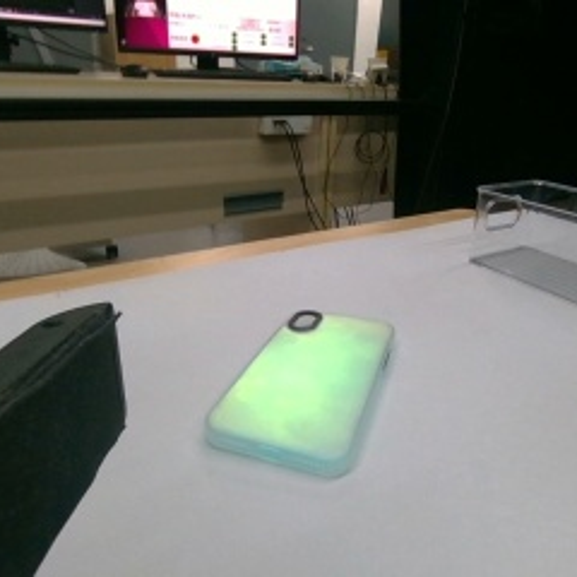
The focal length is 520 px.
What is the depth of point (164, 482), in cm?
22.7
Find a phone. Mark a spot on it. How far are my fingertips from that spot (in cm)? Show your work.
Where the fingertips would meet: at (362, 323), depth ≈ 11.4 cm
Phone: at (304, 390), depth ≈ 27.8 cm
Ahead = object depth - fingertip depth = 27.8 - 11.4 = 16.4 cm
Right of the fingertips ≈ -1.7 cm
Down from the fingertips ≈ 4.7 cm
Distance = √(ahead² + right² + down²) = √(16.4² + (-1.7)² + 4.7²) = 17.1 cm
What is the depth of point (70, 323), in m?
0.08
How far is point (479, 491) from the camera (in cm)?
22.9
